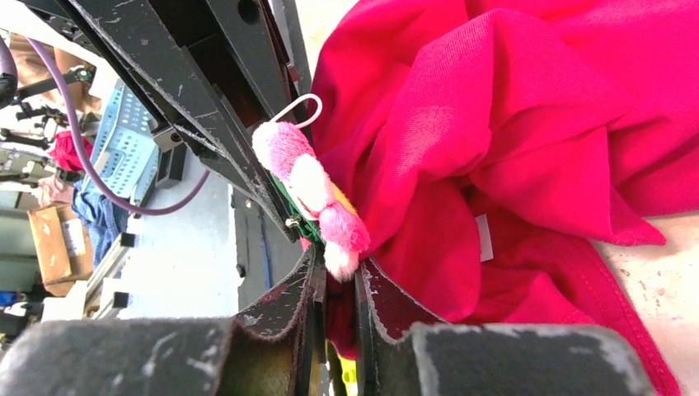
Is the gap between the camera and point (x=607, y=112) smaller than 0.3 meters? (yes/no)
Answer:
Yes.
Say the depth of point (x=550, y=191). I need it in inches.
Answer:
5 inches.
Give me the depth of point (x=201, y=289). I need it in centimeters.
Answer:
42 centimeters.
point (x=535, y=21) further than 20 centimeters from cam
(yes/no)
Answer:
No.
